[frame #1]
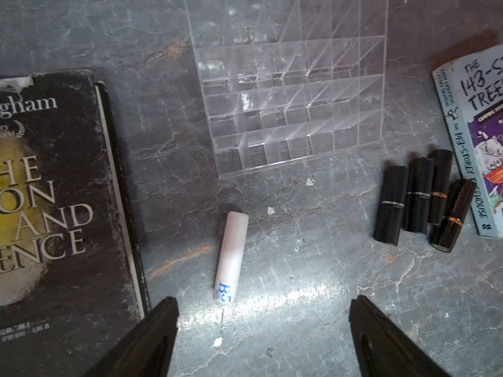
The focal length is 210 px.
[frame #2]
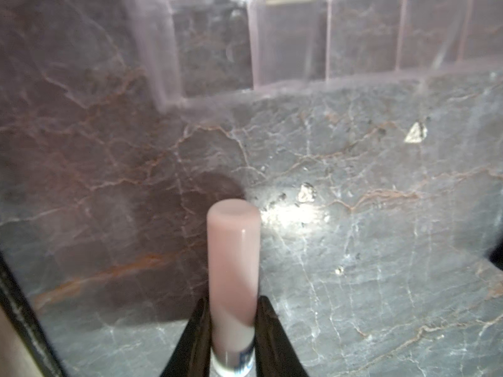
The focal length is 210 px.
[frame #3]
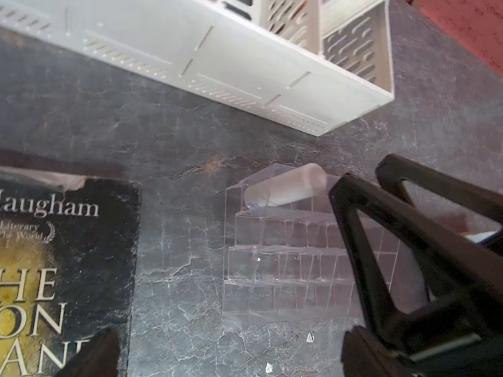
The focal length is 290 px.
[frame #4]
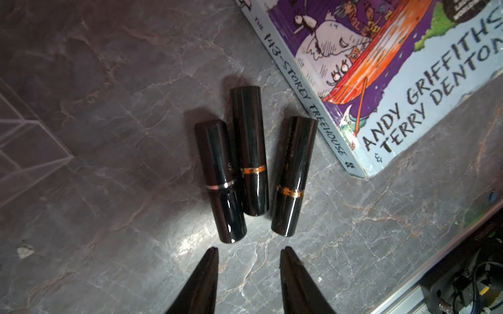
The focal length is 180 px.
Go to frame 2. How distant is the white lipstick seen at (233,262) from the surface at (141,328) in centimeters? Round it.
6 centimetres or so.

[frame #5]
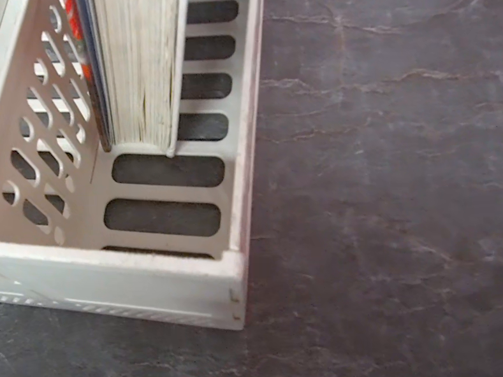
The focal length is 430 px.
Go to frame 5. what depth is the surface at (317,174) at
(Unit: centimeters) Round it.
22 centimetres, roughly.

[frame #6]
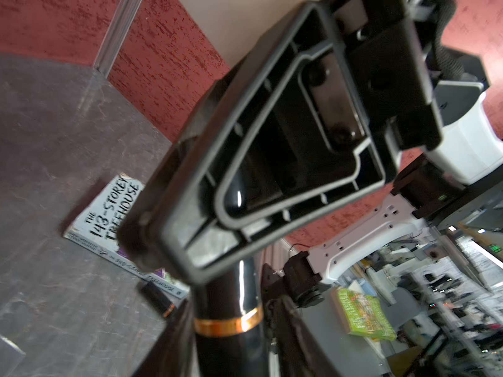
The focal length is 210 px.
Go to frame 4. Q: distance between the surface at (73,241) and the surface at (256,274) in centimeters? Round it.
I get 13 centimetres.

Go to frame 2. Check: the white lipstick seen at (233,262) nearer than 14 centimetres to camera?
Yes

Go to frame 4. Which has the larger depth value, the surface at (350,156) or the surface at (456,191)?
It would be the surface at (456,191).

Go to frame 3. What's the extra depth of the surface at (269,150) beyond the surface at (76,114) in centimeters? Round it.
Estimated 9 centimetres.

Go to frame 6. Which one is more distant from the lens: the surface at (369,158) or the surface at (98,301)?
The surface at (98,301) is further.

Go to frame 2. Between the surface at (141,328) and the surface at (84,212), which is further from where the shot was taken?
The surface at (141,328), it's more distant.

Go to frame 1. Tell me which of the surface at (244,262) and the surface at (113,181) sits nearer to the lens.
It looks like the surface at (113,181) is nearer.

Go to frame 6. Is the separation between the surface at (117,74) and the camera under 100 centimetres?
Yes

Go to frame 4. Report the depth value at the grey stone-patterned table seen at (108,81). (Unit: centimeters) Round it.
10 centimetres or so.

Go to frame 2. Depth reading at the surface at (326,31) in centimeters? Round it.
The surface at (326,31) sits about 7 centimetres away.

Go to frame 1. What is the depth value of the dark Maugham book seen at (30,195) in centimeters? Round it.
Its depth is about 15 centimetres.

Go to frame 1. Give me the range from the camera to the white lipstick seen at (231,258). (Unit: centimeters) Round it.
18 centimetres, roughly.

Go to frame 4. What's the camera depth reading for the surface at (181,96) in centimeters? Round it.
It's about 11 centimetres away.

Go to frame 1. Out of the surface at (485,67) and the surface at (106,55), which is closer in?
Looks like the surface at (106,55).

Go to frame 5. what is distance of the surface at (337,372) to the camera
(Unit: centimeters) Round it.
It's roughly 18 centimetres from the lens.

